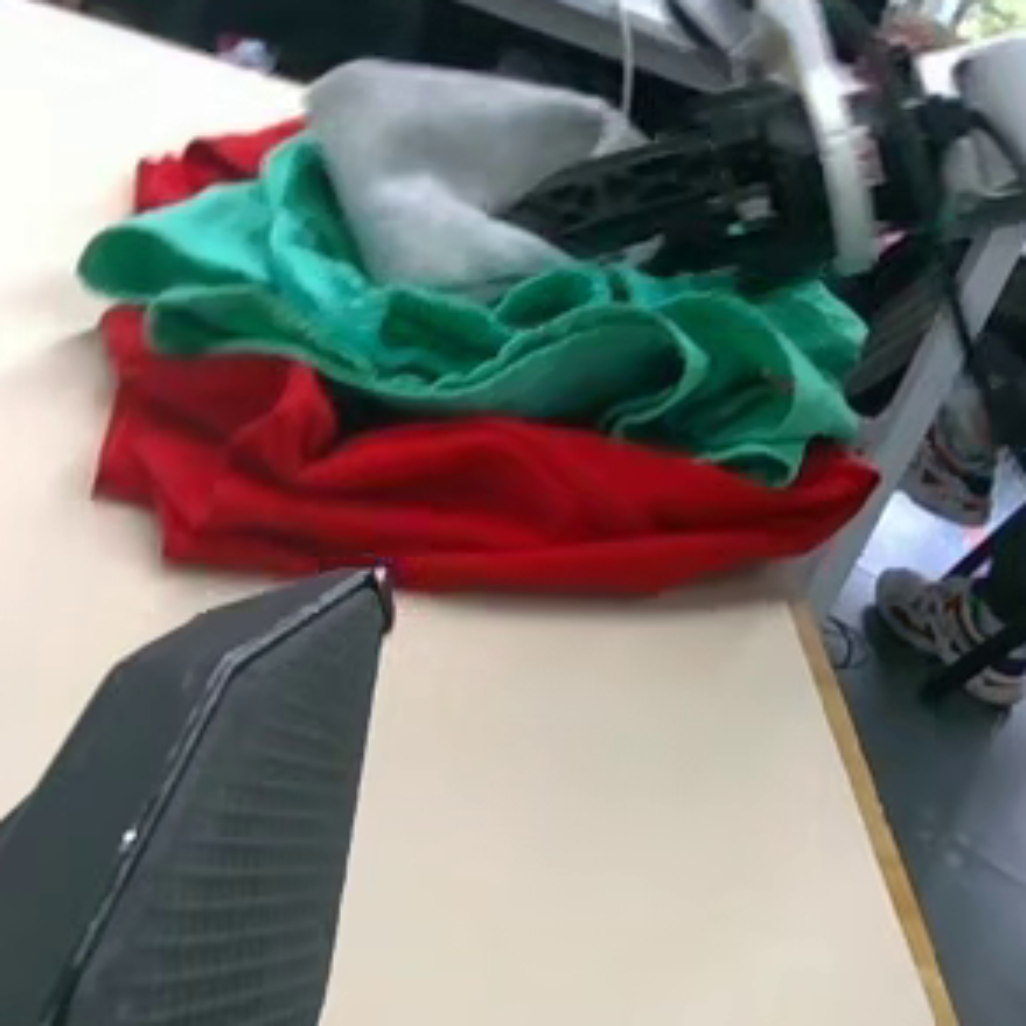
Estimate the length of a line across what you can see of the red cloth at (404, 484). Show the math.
Real size ≈ 17.4 cm
Edge pixels: (111, 426), (774, 558)
Size in pixels = √((774 − 111)² + (558 − 426)²) = 676 px
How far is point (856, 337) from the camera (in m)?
0.45
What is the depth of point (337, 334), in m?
0.35
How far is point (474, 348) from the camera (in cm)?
36.7
